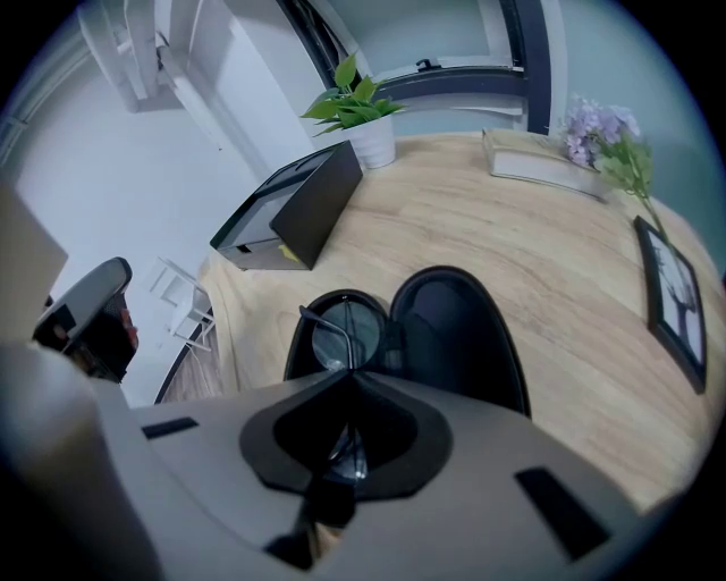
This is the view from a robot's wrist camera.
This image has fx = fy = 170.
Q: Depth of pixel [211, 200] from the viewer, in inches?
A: 47.1 inches
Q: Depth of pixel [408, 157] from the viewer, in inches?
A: 12.2 inches
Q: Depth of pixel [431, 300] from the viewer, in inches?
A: 5.2 inches
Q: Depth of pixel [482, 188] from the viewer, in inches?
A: 7.4 inches
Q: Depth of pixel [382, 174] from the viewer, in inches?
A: 11.8 inches
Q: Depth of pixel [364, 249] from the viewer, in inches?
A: 8.0 inches
